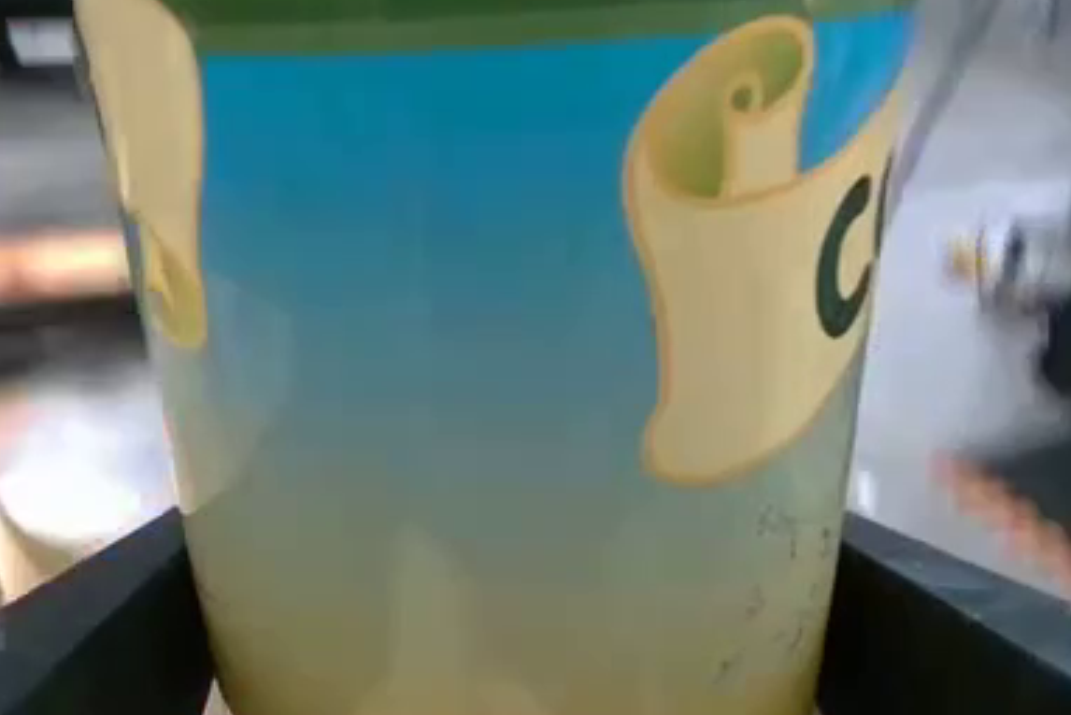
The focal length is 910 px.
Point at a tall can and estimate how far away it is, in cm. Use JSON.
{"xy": [497, 93], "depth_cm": 5.3}
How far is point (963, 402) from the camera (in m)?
1.951
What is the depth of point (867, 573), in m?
0.086
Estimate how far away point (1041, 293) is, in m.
2.335
